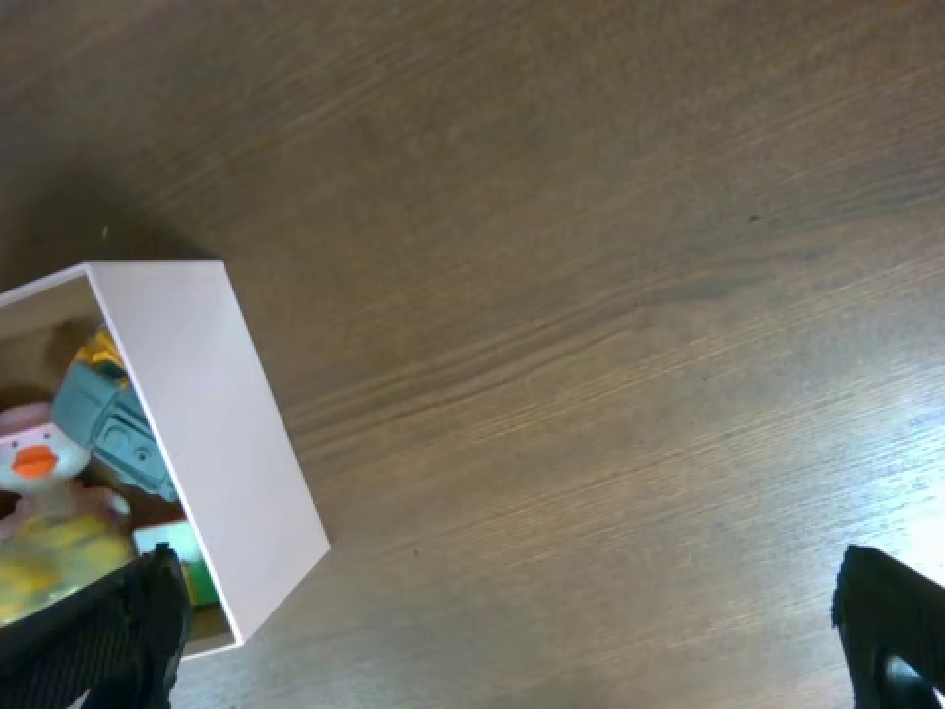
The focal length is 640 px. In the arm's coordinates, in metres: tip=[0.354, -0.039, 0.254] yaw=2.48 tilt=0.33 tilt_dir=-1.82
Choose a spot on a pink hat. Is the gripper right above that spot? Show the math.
Pink hat: at (22, 416)
Spot straight below the gripper: (565, 356)
Gap right in the image ≈ -0.310 m
Gap up in the image ≈ -0.038 m
Image right, in the arm's axes = (cos(yaw), sin(yaw)) = (cos(2.48), sin(2.48)) = (-0.789, 0.614)
Image up, in the arm's axes = (-sin(yaw), cos(yaw)) = (-0.614, -0.789)
Move = gap right × image right + gap up × image up = -0.310 × (-0.789, 0.614) + (-0.038) × (-0.614, -0.789) = (0.268, -0.160) m
Target = tip + move = (0.354, -0.039) + (0.268, -0.160) = (0.622, -0.199) m
Length of the move = √(0.268² + (-0.160)²) = 0.312 m
Lined up (within 0.02 m)? 0.312 ≥ 0.02, so no
